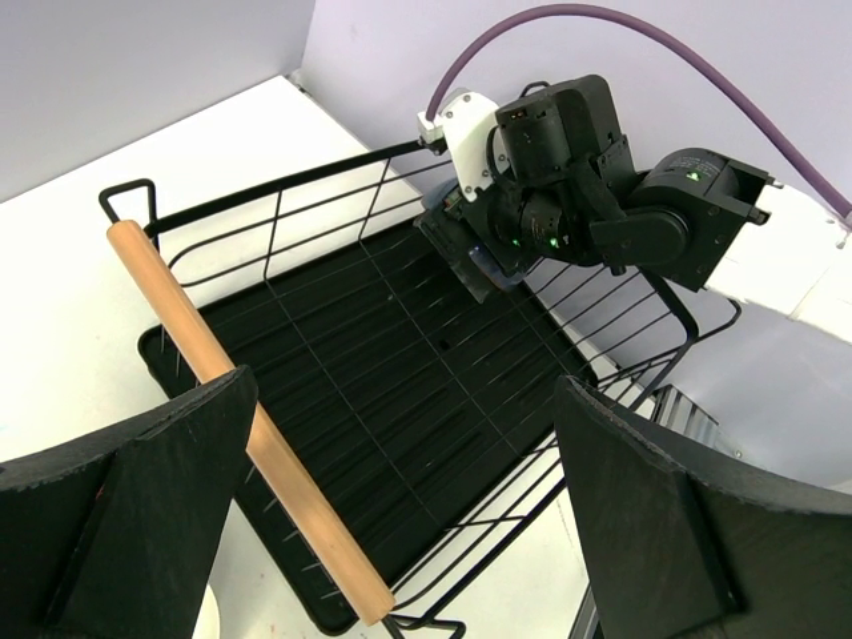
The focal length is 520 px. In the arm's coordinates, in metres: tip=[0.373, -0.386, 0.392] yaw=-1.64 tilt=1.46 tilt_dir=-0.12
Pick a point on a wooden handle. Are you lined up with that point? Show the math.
Wooden handle: at (312, 513)
Where the gripper would land, going straight down: (301, 495)
Error right in the picture ≈ 0.007 m
Error up in the picture ≈ -0.008 m
Picture right, in the arm's axes = (cos(yaw), sin(yaw)) = (cos(-1.64), sin(-1.64)) = (-0.069, -0.998)
Picture up, in the arm's axes = (-sin(yaw), cos(yaw)) = (0.998, -0.069)
Move = error right × picture right + error up × picture up = 0.007 × (-0.069, -0.998) + (-0.008) × (0.998, -0.069) = (-0.008, -0.006) m
New position = tip + move = (0.373, -0.386) + (-0.008, -0.006) = (0.365, -0.392) m
Length of the move = √((-0.008)² + (-0.006)²) = 0.010 m
Lined up (within 0.02 m)? 0.010 < 0.02, so yes
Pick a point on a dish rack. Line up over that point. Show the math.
Dish rack: at (406, 389)
Where the gripper would land, going straight down: (301, 495)
Error right in the picture ≈ 0.126 m
Error up in the picture ≈ 0.166 m
Picture right, in the arm's axes = (cos(yaw), sin(yaw)) = (cos(-1.64), sin(-1.64)) = (-0.069, -0.998)
Picture up, in the arm's axes = (-sin(yaw), cos(yaw)) = (0.998, -0.069)
Move = error right × picture right + error up × picture up = 0.126 × (-0.069, -0.998) + 0.166 × (0.998, -0.069) = (0.157, -0.137) m
New position = tip + move = (0.373, -0.386) + (0.157, -0.137) = (0.530, -0.523) m
Length of the move = √(0.157² + (-0.137)²) = 0.208 m
Lined up already (within 0.02 m)? 0.208 ≥ 0.02, so no
